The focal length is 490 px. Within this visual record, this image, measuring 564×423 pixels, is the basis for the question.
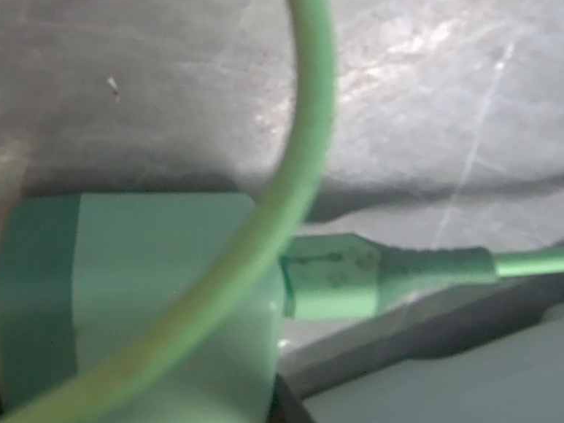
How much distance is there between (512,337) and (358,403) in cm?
3.4

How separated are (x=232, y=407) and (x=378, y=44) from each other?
0.202 ft

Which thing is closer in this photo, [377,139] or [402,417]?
[377,139]

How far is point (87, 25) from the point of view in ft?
0.23

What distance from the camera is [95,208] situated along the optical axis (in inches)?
3.20

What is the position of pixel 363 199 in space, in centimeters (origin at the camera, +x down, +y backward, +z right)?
(-0.3, -10.4, 1.4)

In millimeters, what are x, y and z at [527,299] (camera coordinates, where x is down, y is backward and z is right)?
(16, -130, 50)

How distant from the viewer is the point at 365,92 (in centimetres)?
9.1

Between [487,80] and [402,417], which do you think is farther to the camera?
[402,417]

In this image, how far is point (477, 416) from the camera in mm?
119

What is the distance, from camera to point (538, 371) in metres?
0.12

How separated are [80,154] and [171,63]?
0.02 meters

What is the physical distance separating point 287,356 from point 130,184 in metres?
0.06

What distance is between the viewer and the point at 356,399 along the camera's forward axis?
0.13m

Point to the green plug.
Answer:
(139, 322)

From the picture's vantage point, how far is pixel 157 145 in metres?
0.09

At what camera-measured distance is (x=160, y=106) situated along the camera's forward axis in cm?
8.2

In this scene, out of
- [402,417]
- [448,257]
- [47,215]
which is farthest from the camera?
[402,417]
